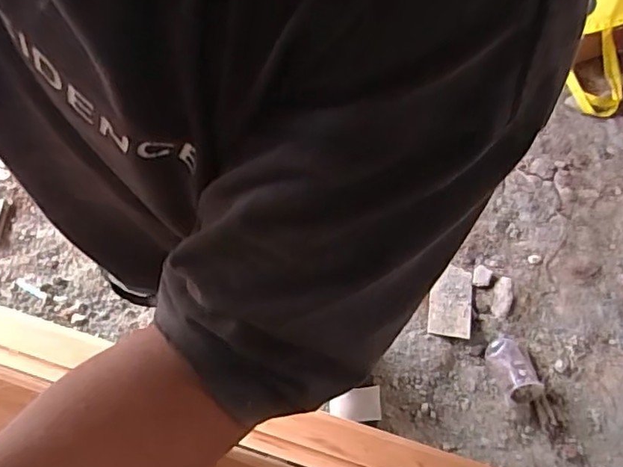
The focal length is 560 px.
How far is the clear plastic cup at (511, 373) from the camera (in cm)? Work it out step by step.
Opposite edges: (496, 338), (530, 402)
Actual span ≈ 17.3 cm
Span in pixels = √((530 - 496)² + (402 - 338)²) = 72 px
Depth = focal length × actual span / span in pixels = 560 × 17.3 / 72 = 134.6 cm
